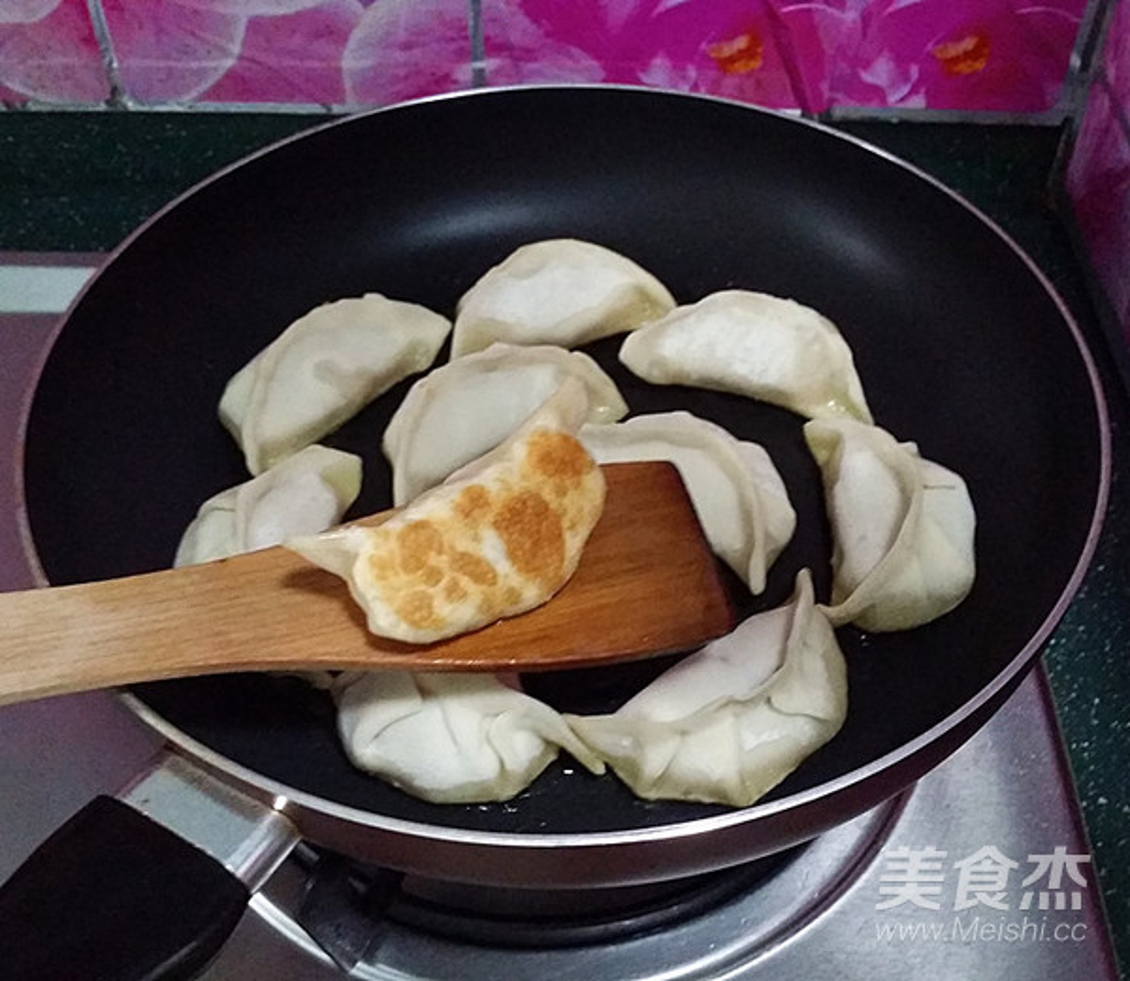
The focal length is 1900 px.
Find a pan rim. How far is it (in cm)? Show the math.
Pixel: (678, 829)
Edge pixels: (38, 580), (1108, 498)
Apparent span = sqrt((1108 - 38)^2 + (580 - 498)^2) = 1073 px
Real span ≈ 25.4 cm
Depth = focal length * real span / apparent span = 1900 * 25.4 / 1073 = 45.0 cm
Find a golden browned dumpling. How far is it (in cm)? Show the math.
Pixel: (479, 533)
Edge pixels: (362, 605), (592, 458)
Apparent span = sqrt((592 - 362)^2 + (605 - 458)^2) = 273 px
Real span ≈ 7.2 cm
Depth = focal length * real span / apparent span = 1900 * 7.2 / 273 = 50.1 cm
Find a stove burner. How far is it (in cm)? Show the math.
Pixel: (571, 916)
Edge pixels: (289, 921), (848, 887)
Apparent span = sqrt((848 - 289)^2 + (921 - 887)^2) = 560 px
Real span ≈ 15.1 cm
Depth = focal length * real span / apparent span = 1900 * 15.1 / 560 = 51.2 cm
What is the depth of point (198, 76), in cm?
68.7
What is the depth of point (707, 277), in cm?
65.8
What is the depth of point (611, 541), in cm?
53.0
